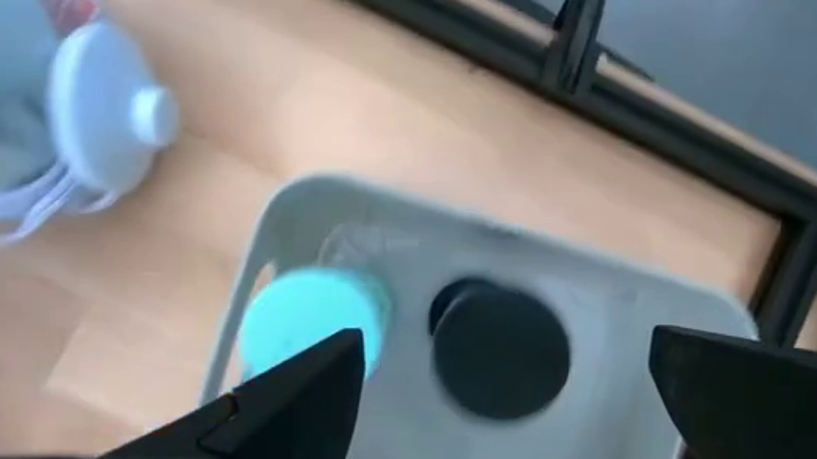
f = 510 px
So that the arms' paths don't cross, which object should the left-hand arm in the image handle, the teal round cap at <310, 325> or the black cylinder at <500, 348>?
The teal round cap
If the frame were rotated by one half-turn, where would the black cylinder at <500, 348> sit relative to the teal round cap at <310, 325>, left or right?
Left
